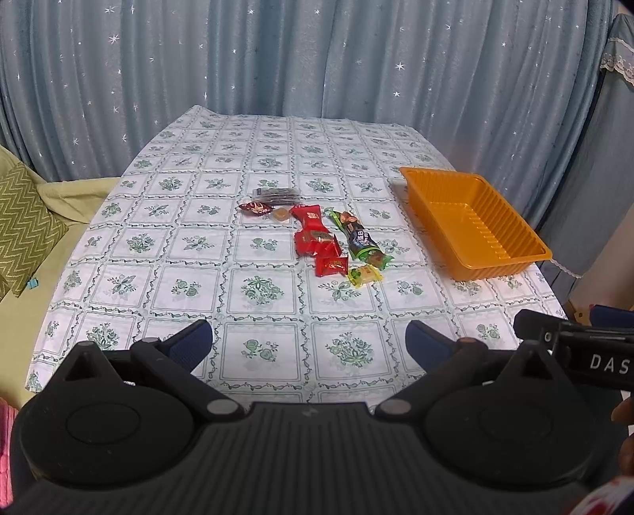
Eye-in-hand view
- I wonder if the spot at (409, 78) is further away from the camera than the spot at (168, 334). Yes or no?
- Yes
- Need depth of the spot at (75, 155) from the camera.
- The camera is 0.898 m from the spot at (75, 155).
- In this photo, does the spot at (310, 310) lie less than 0.7 m from the point the shot was taken from? Yes or no?
- Yes
- Judging by depth only, is the spot at (194, 235) nearer to the viewer than the spot at (413, 141)? Yes or no?
- Yes
- How far is the spot at (194, 235) away from the spot at (75, 155)?
- Just about 0.985 m.
- how far is the spot at (413, 141) from the spot at (310, 310) in real life
- My estimate is 0.688 m.
- how far away is the spot at (382, 250) from the camera in this shot
- Depth: 0.455 m.
